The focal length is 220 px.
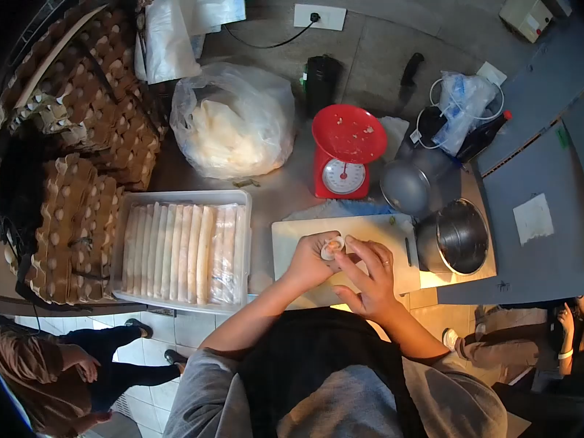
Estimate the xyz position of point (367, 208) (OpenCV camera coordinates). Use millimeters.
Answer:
(197, -28, 565)

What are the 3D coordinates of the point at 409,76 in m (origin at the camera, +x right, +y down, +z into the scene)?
(0.346, -0.436, 0.505)

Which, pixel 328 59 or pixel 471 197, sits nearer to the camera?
pixel 328 59

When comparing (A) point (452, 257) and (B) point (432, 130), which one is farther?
(B) point (432, 130)

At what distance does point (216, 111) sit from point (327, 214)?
1.310 ft

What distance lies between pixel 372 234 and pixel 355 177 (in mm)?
149

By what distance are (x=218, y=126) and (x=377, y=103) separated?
51.8 cm

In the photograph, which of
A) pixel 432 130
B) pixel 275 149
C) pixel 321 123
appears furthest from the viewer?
pixel 432 130

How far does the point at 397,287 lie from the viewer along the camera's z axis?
20.05 inches

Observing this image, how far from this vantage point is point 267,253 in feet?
1.82

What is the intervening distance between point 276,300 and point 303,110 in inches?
22.70

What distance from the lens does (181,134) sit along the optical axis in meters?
0.49

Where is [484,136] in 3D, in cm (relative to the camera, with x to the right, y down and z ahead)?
(63.0, -28.0, 49.5)

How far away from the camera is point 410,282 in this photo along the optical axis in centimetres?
50.6

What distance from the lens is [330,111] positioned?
475mm

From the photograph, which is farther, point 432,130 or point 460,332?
point 460,332

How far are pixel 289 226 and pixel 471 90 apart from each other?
65.7 centimetres

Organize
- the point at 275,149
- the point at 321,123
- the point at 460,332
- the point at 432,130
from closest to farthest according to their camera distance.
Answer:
1. the point at 321,123
2. the point at 275,149
3. the point at 432,130
4. the point at 460,332

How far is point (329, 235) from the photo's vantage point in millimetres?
318

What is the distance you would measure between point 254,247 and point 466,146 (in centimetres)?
77.6

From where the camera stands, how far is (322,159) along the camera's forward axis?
51.9 cm

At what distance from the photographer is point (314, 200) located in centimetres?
57.5

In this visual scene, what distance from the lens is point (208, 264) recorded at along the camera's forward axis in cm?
46.3
